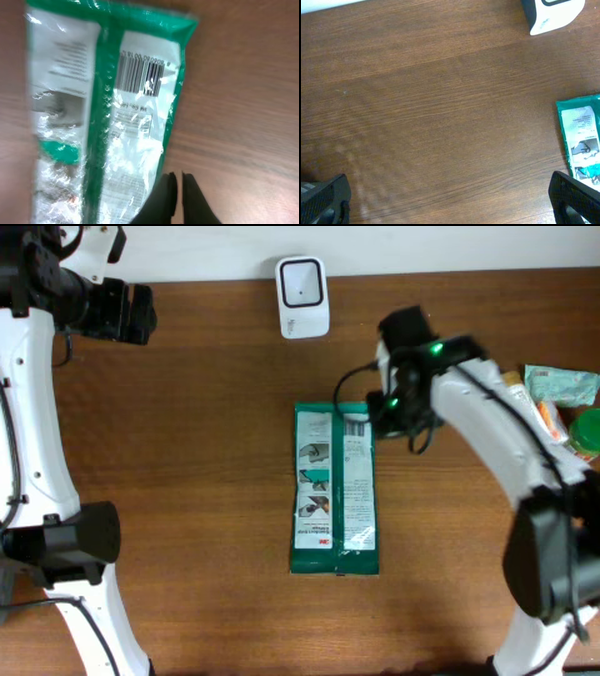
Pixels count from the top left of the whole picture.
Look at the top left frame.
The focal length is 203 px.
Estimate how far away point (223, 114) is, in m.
0.180
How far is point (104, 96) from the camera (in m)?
0.169
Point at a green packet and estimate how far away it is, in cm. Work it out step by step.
Location: (102, 124)
Edges: (31, 112), (174, 112)
Size in the image = 174 − 31 = 143 px
True size ≈ 13.2 cm
Distance = focal length × true size ÷ size in the image = 203 × 13.2 ÷ 143 = 18.7 cm
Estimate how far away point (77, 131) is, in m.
0.182
